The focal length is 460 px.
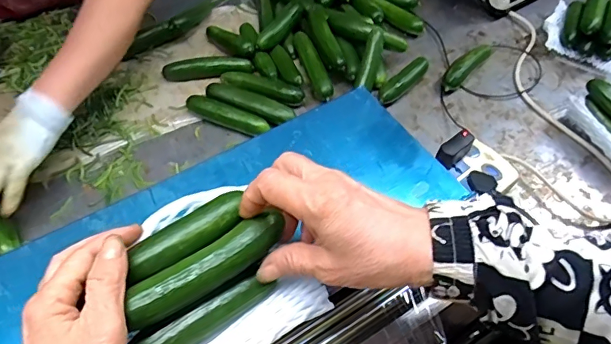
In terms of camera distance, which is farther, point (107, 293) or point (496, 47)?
point (496, 47)

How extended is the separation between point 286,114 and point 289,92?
0.04 meters

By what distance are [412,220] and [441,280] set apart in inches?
1.56

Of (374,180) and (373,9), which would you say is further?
(373,9)

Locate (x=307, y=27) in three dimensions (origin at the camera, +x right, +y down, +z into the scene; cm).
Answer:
(0.4, -25.1, 80.0)

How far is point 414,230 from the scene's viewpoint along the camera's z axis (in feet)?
0.92

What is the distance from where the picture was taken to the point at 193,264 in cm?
31.3

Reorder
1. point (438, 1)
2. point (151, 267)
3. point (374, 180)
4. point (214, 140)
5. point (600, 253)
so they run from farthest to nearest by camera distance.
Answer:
point (438, 1) > point (214, 140) > point (374, 180) > point (151, 267) > point (600, 253)

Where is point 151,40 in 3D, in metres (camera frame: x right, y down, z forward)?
(-0.258, -0.220, 0.766)

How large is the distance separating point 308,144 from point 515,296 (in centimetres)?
25.2

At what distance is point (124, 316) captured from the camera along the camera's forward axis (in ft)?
0.92

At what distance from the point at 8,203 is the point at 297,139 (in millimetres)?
342

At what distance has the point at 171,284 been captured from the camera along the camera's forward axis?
30.3cm

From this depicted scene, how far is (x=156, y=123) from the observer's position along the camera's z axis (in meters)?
0.69

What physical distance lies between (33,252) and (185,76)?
0.43 meters

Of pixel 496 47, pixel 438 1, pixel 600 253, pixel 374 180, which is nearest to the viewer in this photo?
pixel 600 253

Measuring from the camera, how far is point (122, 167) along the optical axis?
0.64 meters

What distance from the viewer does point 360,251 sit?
28.0 centimetres

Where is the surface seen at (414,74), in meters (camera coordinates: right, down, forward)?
(0.174, -0.156, 0.734)

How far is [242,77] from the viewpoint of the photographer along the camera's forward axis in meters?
0.73

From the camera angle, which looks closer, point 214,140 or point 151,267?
point 151,267

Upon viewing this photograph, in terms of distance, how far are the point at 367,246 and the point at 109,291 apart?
15.8 cm

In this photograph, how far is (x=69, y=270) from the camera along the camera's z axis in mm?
291
